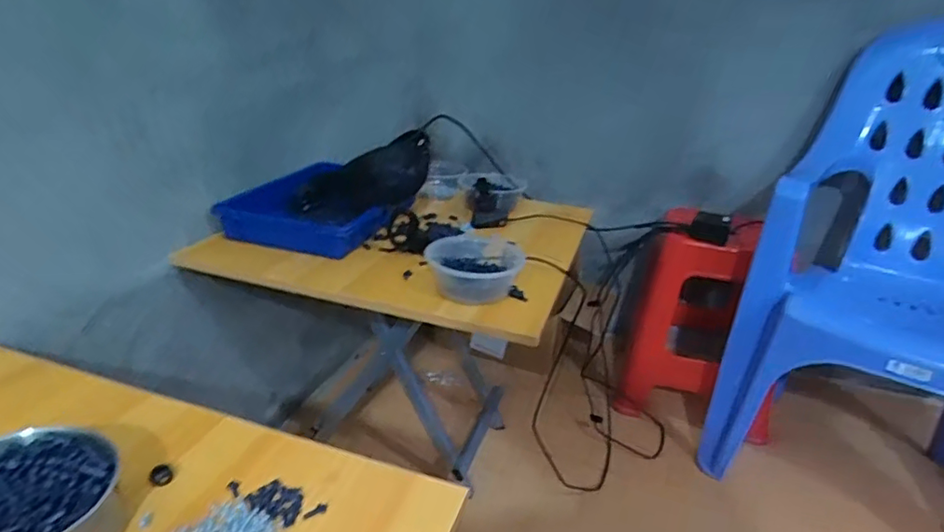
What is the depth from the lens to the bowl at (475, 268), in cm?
81.5
